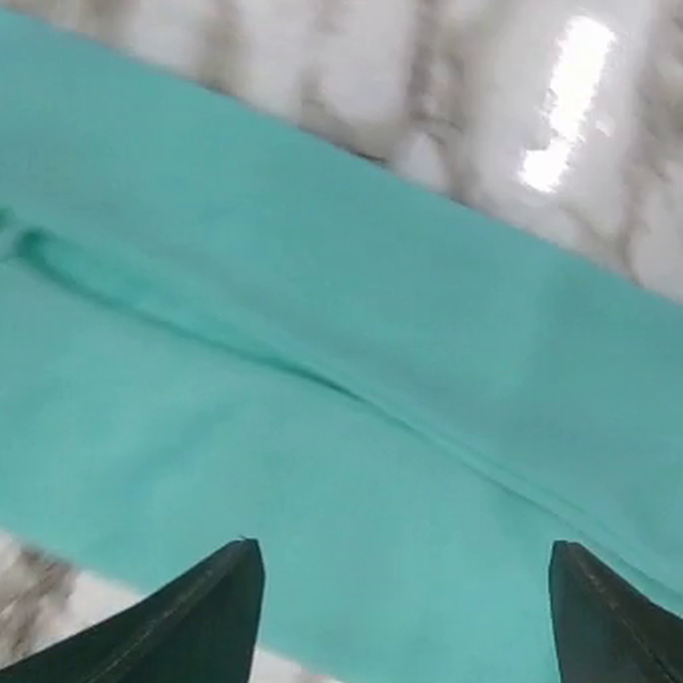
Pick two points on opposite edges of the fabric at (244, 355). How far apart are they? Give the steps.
True span: about 22.0 cm
Edge pixels: (141, 586), (337, 150)
Span in pixels = sqrt((337 - 141)^2 + (586 - 150)^2) = 478 px
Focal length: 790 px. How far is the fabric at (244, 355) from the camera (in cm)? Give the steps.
Distance = focal length * true span / span in pixels = 790 * 22.0 / 478 = 36.4 cm
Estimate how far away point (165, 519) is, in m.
0.36
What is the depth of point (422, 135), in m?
0.35
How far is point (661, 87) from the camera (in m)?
0.33
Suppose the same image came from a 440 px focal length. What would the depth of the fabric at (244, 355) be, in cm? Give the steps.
Distance = focal length * true span / span in pixels = 440 * 22.0 / 478 = 20.3 cm
